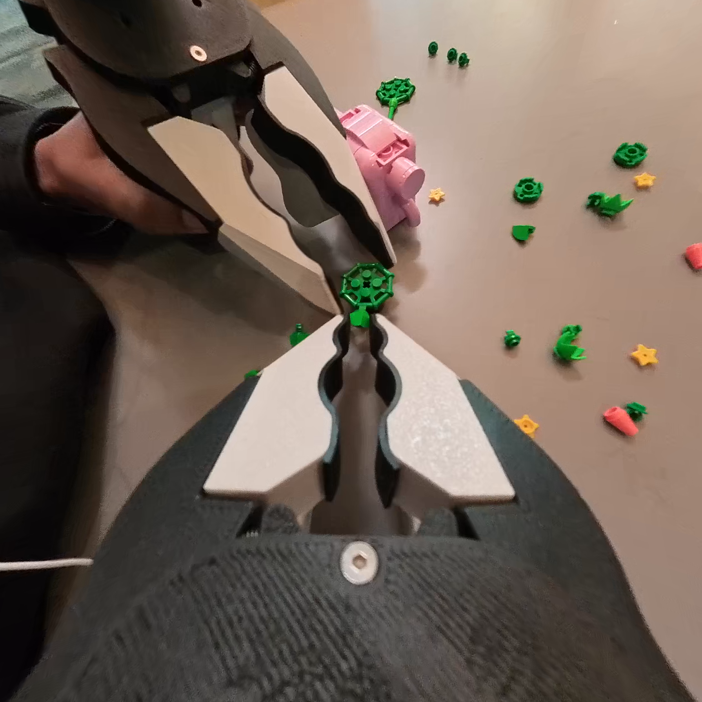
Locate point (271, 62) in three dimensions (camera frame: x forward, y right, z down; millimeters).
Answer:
(139, -35, -128)

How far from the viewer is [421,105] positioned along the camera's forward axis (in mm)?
232

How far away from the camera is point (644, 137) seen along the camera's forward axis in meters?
0.185

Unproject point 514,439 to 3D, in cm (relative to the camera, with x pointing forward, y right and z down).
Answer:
(7.5, 3.9, 2.1)

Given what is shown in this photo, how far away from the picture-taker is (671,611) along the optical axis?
0.113 metres

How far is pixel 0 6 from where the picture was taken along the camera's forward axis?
2.473m

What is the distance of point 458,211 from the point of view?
192mm

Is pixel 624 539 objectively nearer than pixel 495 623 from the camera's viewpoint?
No

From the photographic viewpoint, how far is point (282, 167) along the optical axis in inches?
6.60

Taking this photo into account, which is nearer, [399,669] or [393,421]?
[399,669]

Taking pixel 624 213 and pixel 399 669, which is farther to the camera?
pixel 624 213

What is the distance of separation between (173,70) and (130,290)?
14.5 cm

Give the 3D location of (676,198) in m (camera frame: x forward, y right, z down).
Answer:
(0.168, 0.182, -0.085)

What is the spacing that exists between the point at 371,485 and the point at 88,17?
204 millimetres

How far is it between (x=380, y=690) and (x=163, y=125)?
16.4 centimetres

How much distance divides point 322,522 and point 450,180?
0.212m

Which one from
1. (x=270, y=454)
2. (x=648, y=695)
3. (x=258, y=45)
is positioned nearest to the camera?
(x=648, y=695)

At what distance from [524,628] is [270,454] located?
0.174 feet

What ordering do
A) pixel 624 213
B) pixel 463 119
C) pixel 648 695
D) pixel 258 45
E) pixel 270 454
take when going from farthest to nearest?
pixel 463 119 > pixel 624 213 > pixel 258 45 > pixel 270 454 > pixel 648 695

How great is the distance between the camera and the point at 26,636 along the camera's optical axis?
5.70 inches

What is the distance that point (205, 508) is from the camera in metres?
0.063

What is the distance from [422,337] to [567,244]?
0.098m

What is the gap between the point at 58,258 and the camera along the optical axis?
0.223 meters
